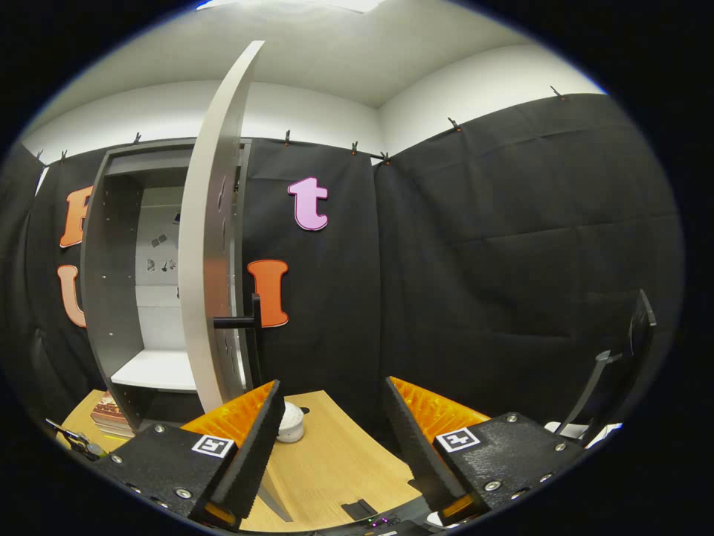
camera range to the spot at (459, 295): 0.832 m
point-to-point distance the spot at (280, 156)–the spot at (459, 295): 0.907 m
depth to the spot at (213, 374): 0.109 m
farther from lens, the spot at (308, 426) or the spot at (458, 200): the spot at (458, 200)
